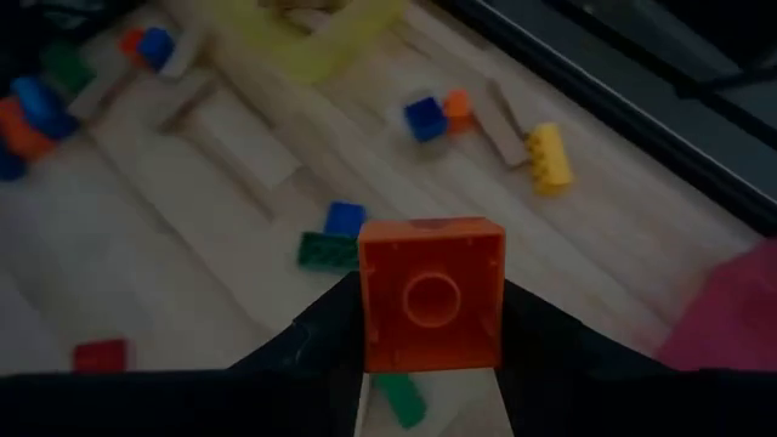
1. For a person standing opposite the camera and facing it, which side of the yellow brick at (551, 174) is the blue block at (346, 217) on from their point of view, right or left?
right
2. If the arms must not cross, with one working from the image's left and the other from its right, which object goes to the right arm, the blue block at (346, 217) or the yellow brick at (551, 174)?
the yellow brick
3. If the robot collected items in top-down order as shown in the photo, which of the blue block at (346, 217) or the small orange block at (457, 107) would be collected earlier?
the small orange block
